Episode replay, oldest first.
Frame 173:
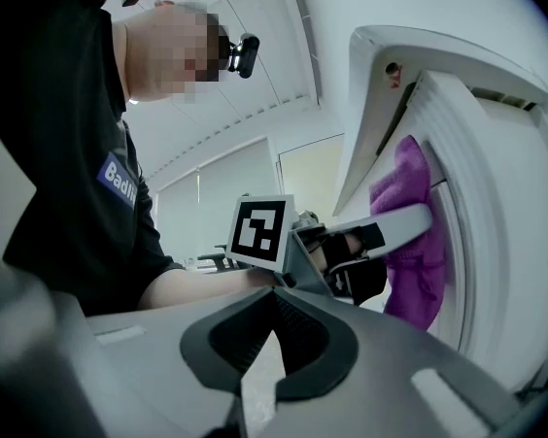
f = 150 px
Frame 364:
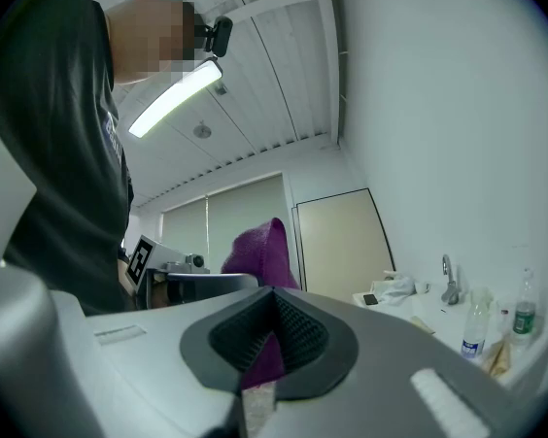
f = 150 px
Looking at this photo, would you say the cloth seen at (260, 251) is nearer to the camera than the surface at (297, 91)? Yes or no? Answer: yes
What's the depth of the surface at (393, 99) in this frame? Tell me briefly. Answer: Roughly 0.61 meters.
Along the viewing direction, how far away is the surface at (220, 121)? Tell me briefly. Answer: Somewhere near 1.67 meters.
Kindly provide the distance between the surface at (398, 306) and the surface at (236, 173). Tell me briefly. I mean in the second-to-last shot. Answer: 2.86 meters
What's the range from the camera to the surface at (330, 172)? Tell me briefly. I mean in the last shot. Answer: Roughly 2.12 meters from the viewpoint.
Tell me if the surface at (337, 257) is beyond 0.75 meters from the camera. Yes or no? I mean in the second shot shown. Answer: yes
